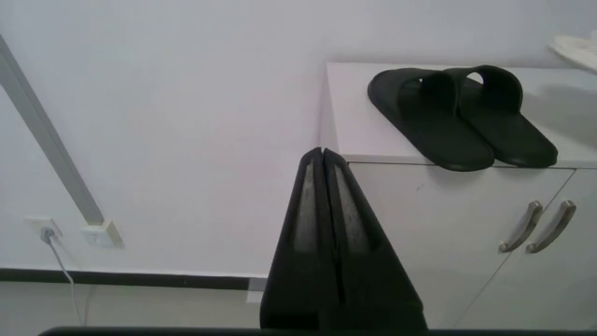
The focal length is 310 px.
Can you tell if the point at (x=256, y=166) is more than 1000 mm away from the camera?
[1] Yes [2] No
[2]
What depth would a depth sensor at the camera report for the point at (x=34, y=163)?
[1] 979 mm [2] 480 mm [3] 236 mm
[2]
the camera and the point at (x=517, y=92) more than 500 mm apart?
[1] Yes [2] No
[2]
So how far away from us is the point at (x=228, y=125) in this picture?
[1] 436 mm [2] 1761 mm [3] 876 mm
[1]
What's the camera depth reading for the point at (x=284, y=101)?
[1] 1483 mm [2] 2813 mm [3] 782 mm [4] 412 mm
[4]
Camera distance of the point at (x=419, y=44)?
[1] 700 mm [2] 1319 mm [3] 2486 mm [4] 371 mm
[4]
Distance of the point at (x=117, y=65) from the lens?
[1] 1592 mm [2] 618 mm [3] 385 mm [4] 992 mm
[3]
